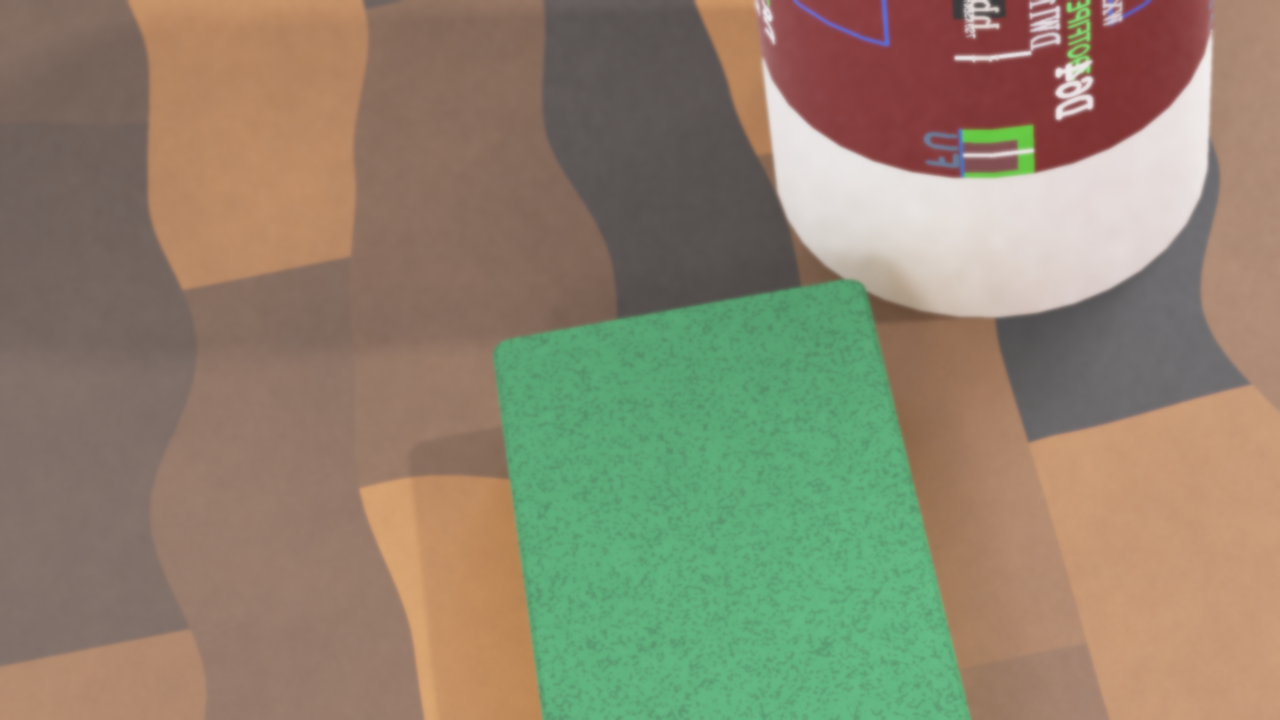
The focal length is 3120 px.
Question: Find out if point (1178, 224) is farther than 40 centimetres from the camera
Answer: yep

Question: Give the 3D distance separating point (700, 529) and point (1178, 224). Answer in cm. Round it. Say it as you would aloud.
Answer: thirteen centimetres

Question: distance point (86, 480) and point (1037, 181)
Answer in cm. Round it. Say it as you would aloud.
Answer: nineteen centimetres

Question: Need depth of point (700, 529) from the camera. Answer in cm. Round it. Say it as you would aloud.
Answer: fifty-five centimetres

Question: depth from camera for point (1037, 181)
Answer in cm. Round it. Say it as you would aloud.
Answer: fifty-eight centimetres

